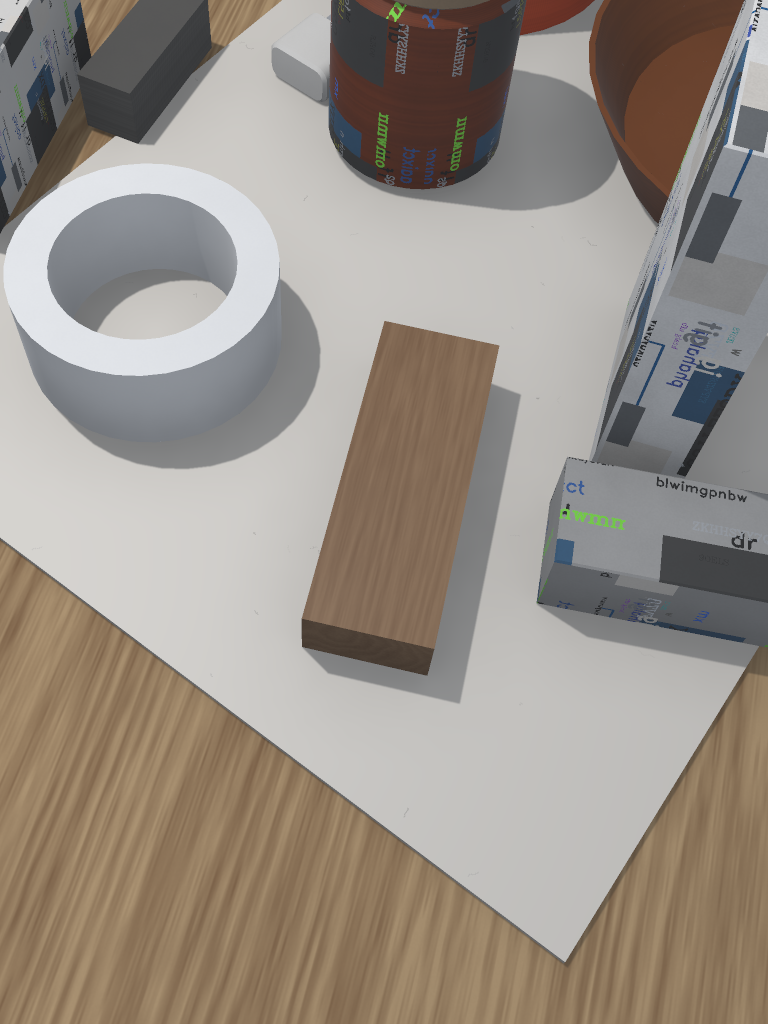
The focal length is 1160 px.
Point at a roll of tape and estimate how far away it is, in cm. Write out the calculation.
Pixel: (122, 241)
Opposite edges: (138, 164), (147, 441)
Apparent size = sqrt((147 - 138)^2 + (441 - 164)^2) = 277 px
True size ≈ 11.9 cm
Distance from the camera = focal length * true size / apparent size = 1160 * 11.9 / 277 = 49.8 cm
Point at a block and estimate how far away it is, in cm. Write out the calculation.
Pixel: (400, 500)
Opposite edges: (339, 483), (463, 510)
Apparent size = sqrt((463 - 339)^2 + (510 - 483)^2) = 127 px
True size ≈ 4.9 cm
Distance from the camera = focal length * true size / apparent size = 1160 * 4.9 / 127 = 44.8 cm
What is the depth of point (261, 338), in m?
0.473
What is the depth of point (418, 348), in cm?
48.5
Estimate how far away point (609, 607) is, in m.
0.453
